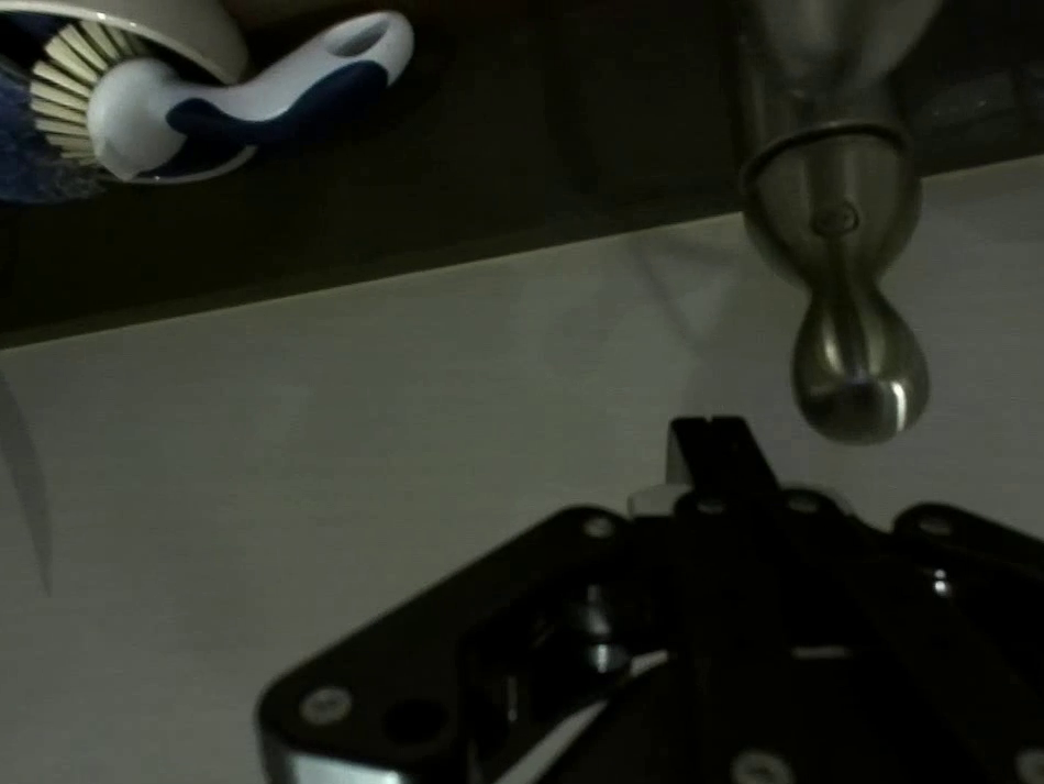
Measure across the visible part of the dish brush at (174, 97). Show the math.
Real size ≈ 13.9 cm
Opposite edges: (31, 102), (382, 92)
Size in the image = sqrt((382 - 31)^2 + (102 - 92)^2) = 351 px
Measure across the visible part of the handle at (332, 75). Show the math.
Real size ≈ 10.6 cm
Opposite edges: (185, 134), (414, 43)
Size in the image = sqrt((414 - 185)^2 + (134 - 43)^2) = 246 px
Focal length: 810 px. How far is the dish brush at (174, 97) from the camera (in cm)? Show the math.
Distance from the camera = focal length * real size / size in the image = 810 * 13.9 / 351 = 32.1 cm
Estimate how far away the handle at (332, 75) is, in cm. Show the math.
Distance from the camera = focal length * real size / size in the image = 810 * 10.6 / 246 = 34.9 cm
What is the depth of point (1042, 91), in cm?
31.5
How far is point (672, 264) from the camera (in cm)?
35.9
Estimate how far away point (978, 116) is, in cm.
32.3
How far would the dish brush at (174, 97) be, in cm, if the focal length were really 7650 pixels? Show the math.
Distance from the camera = focal length * real size / size in the image = 7650 * 13.9 / 351 = 302.9 cm
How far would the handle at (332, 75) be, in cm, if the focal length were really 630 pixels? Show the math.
Distance from the camera = focal length * real size / size in the image = 630 * 10.6 / 246 = 27.1 cm
